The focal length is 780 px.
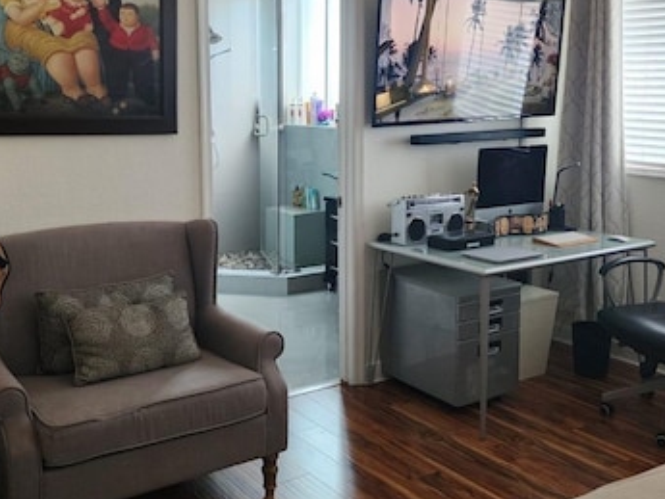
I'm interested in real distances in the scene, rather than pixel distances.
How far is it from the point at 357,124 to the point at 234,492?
182 cm

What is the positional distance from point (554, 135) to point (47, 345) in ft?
10.3

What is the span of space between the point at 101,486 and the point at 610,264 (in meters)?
2.60

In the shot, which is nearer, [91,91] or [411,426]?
[91,91]

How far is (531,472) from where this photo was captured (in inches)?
127

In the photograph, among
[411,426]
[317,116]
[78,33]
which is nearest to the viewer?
[78,33]

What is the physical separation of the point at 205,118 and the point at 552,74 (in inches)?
84.1

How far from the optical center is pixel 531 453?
3.39 meters

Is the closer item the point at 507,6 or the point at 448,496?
the point at 448,496

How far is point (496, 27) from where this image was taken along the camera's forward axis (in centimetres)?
411

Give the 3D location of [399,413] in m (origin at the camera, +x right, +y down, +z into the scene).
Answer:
(0.31, 0.76, 3.77)

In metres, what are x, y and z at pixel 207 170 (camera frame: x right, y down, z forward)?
(-0.55, -0.35, 3.37)

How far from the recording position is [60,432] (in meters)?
2.41

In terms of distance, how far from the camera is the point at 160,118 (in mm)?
3198

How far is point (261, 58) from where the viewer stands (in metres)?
5.95

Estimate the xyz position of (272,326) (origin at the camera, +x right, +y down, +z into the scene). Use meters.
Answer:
(-0.38, 0.48, 5.00)

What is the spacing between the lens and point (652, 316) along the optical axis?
3.67m

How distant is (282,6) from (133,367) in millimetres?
3702

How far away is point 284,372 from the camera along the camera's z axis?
4.20 metres

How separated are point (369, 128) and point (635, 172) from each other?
1547 millimetres

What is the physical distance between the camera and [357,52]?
3798mm

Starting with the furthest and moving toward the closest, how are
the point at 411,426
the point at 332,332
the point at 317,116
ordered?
1. the point at 317,116
2. the point at 332,332
3. the point at 411,426

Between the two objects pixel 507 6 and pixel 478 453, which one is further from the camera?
pixel 507 6
